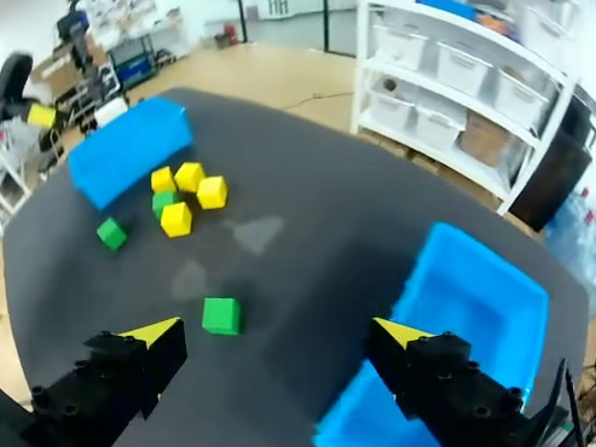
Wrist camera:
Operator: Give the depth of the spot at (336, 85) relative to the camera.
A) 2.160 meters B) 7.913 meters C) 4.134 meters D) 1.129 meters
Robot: A
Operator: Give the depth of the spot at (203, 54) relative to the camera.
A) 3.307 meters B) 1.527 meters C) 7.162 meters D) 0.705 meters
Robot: A
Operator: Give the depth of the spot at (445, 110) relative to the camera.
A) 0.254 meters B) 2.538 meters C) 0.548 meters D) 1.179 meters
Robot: D
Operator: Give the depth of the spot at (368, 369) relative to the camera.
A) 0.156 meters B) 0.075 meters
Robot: A
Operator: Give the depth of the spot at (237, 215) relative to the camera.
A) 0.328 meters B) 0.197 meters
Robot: A
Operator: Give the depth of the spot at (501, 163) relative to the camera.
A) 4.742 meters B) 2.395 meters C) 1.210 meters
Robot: C
